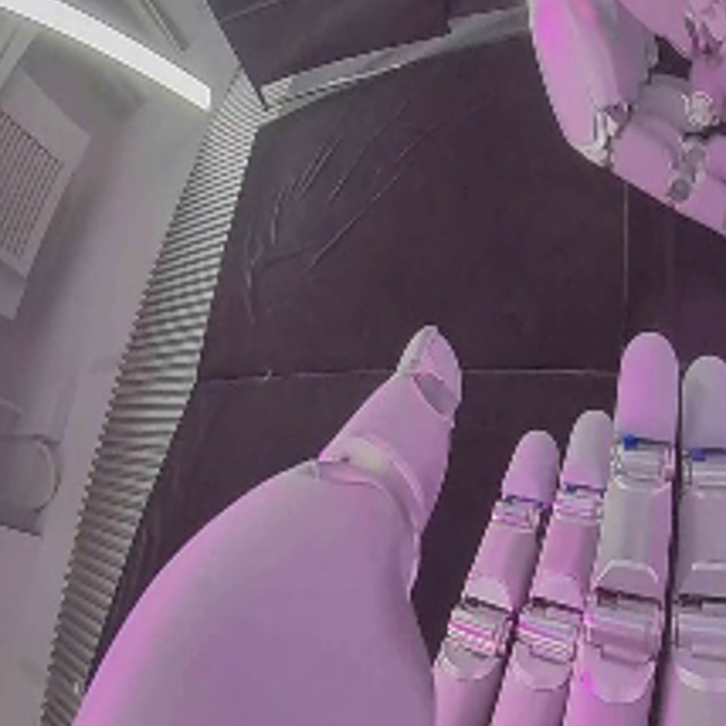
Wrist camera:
what is distance of pixel column 218, row 480 to the camera
103 cm
Looking at this photo, would you say pixel column 178, row 161 is nearer to the camera than pixel column 564, row 361?
No
I want to know how far pixel column 147, row 300 is from the camera.
164 cm
Which is nearer to the camera, would you say: pixel column 473, row 59 or pixel column 184, row 296?
Pixel column 473, row 59
Estimate how far from the lens pixel column 354, row 100 is.
129 cm
